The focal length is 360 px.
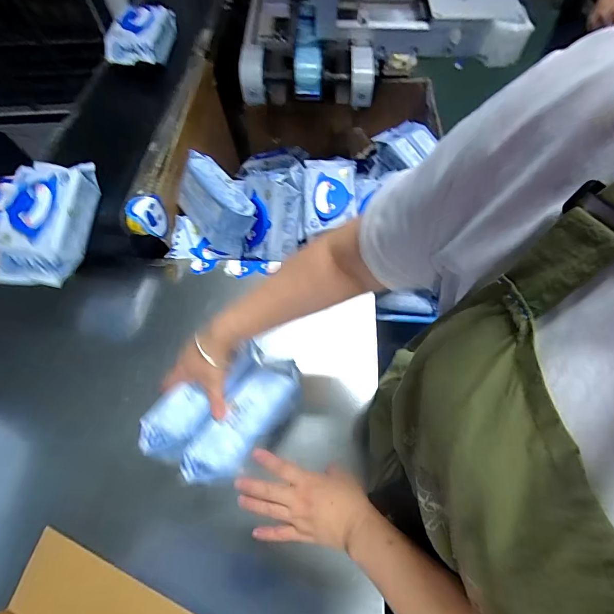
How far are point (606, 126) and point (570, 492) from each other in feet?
0.533

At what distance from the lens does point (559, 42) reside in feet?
3.300

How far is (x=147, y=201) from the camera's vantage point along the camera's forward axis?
70.9 cm

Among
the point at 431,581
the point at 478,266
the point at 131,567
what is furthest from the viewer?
the point at 131,567

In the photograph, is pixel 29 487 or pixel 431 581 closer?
pixel 431 581

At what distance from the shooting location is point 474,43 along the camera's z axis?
73.8 cm

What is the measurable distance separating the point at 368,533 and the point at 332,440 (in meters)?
0.222

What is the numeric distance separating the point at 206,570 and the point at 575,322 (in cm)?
71.3

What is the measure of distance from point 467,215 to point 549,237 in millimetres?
52

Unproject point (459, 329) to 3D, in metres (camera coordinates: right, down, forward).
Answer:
(0.093, 0.014, 0.214)

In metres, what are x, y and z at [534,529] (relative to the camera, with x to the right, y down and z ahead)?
(0.112, 0.109, 0.172)

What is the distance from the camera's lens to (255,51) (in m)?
0.761

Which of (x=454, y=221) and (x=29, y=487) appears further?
(x=29, y=487)

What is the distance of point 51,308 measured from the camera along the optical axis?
2.792ft

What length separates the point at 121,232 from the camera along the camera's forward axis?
753mm

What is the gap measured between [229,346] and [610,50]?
42.1cm

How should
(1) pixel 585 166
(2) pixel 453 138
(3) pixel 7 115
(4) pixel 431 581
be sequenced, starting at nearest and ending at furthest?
(1) pixel 585 166 < (2) pixel 453 138 < (4) pixel 431 581 < (3) pixel 7 115

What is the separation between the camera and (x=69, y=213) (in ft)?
2.048

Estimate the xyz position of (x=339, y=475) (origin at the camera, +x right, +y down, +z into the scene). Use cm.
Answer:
(4.0, 20.2, 42.9)

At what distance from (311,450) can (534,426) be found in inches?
17.78

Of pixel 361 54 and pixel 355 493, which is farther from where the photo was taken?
pixel 361 54

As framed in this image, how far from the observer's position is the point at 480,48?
2.454 ft

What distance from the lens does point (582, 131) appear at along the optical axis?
0.512ft
